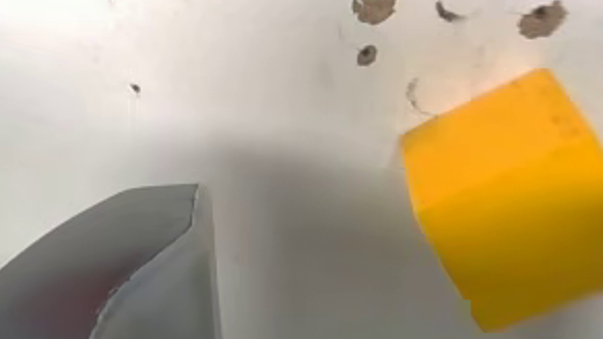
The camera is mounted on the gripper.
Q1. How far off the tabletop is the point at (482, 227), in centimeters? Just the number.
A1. 4.3

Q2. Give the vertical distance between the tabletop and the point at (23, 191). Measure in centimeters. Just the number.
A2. 0.0

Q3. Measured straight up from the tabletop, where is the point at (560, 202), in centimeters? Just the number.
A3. 4.2

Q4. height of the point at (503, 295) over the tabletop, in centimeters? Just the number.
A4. 4.4

